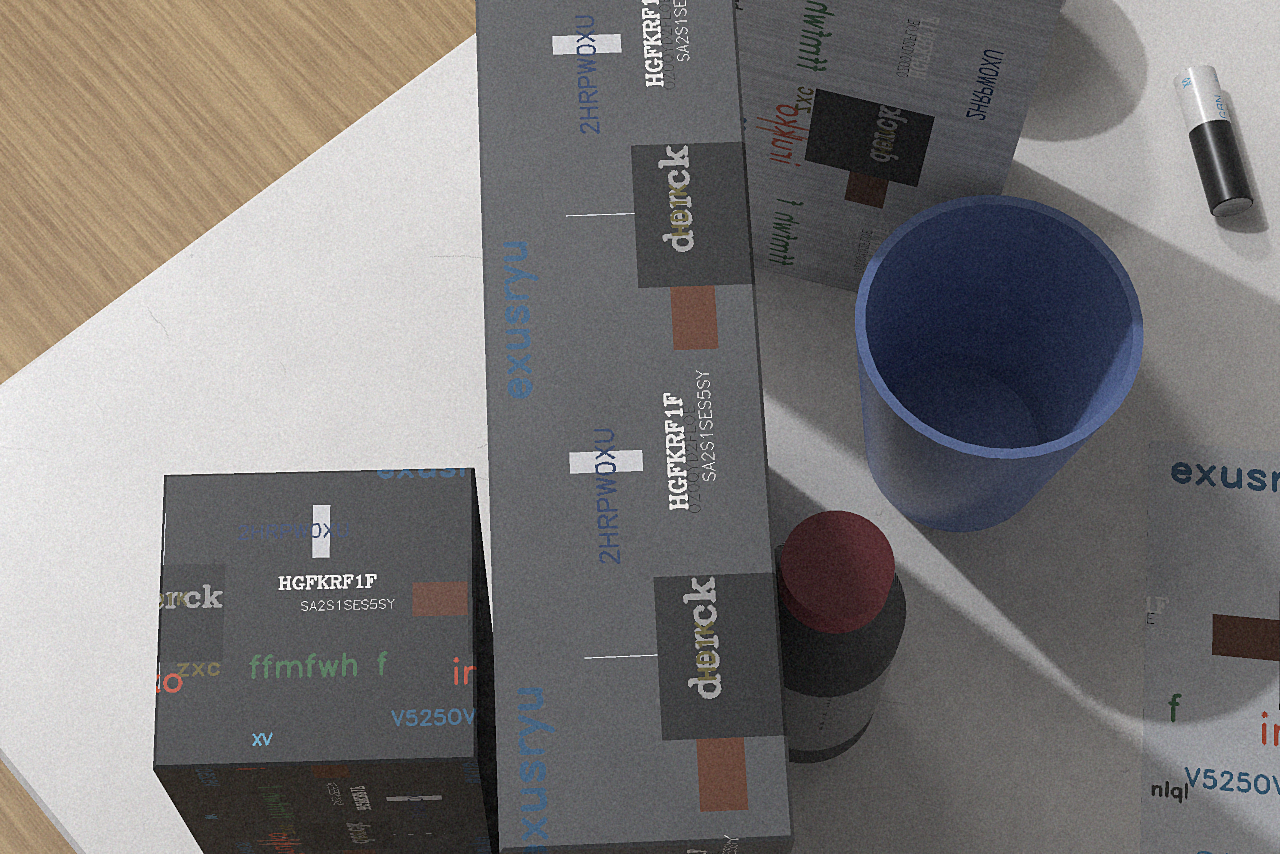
Judging by eye, the bottle near (835,629) is 69 centimetres from the camera.
Judging by eye, the cup near (988,355) is 83 centimetres from the camera.
Judging by eye, the spot at (591,115) is 56 centimetres from the camera.
Judging by eye, the battery near (1213,141) is 86 centimetres from the camera.
Judging by eye, the spot at (1118,379) is 75 centimetres from the camera.
Judging by eye, the spot at (342,149) is 87 centimetres from the camera.
From the lens, the spot at (767,737) is about 50 centimetres away.
